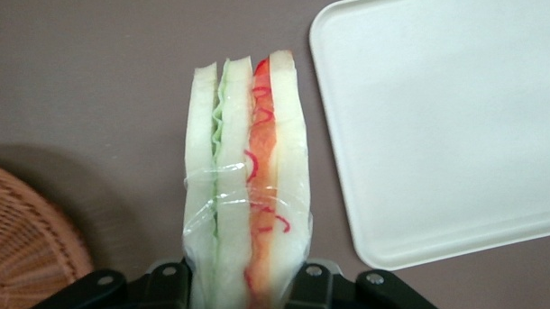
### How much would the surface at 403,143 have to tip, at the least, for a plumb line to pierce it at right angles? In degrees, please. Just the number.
1

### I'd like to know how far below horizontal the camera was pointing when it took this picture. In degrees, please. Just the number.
83

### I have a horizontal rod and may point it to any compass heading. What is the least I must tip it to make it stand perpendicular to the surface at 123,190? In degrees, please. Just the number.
90

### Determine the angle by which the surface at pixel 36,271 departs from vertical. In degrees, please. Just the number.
88

